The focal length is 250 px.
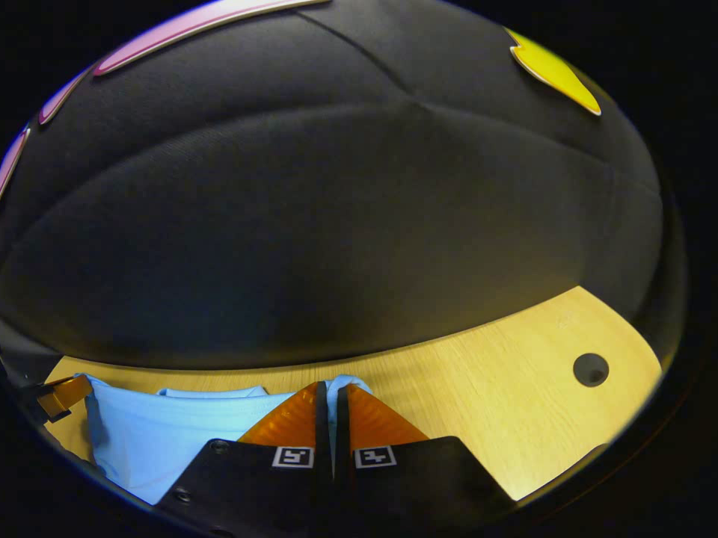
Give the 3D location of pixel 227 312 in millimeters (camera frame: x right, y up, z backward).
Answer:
(-92, -35, -148)

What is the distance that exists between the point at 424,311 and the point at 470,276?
5.2 cm

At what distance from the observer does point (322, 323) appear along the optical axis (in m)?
0.18

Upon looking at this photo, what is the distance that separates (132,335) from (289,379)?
0.17 meters

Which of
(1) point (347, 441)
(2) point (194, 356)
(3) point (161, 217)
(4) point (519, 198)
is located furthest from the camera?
(2) point (194, 356)

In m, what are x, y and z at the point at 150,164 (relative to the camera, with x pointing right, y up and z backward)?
(-0.099, 0.061, -0.071)

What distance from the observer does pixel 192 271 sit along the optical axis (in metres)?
0.12

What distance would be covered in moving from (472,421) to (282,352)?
7.33 inches

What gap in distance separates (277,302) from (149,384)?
0.27 metres

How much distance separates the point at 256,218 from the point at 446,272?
0.13 m

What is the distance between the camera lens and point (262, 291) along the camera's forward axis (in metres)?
0.14

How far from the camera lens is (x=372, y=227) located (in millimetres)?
130

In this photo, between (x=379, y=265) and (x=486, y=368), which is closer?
(x=379, y=265)

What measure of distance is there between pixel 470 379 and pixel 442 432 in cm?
6.6

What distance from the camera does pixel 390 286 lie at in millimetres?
164

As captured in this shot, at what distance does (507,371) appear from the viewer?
18.1cm

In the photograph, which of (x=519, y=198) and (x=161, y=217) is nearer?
(x=161, y=217)

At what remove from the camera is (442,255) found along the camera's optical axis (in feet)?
0.51

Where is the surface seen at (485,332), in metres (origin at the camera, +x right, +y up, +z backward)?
(0.150, -0.082, -0.242)

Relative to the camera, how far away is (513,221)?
151 mm

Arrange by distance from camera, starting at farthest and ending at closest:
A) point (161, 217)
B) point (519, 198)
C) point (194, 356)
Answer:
point (194, 356) → point (519, 198) → point (161, 217)

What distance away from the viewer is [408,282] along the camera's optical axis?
0.17 meters

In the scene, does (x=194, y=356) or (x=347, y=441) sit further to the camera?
(x=194, y=356)
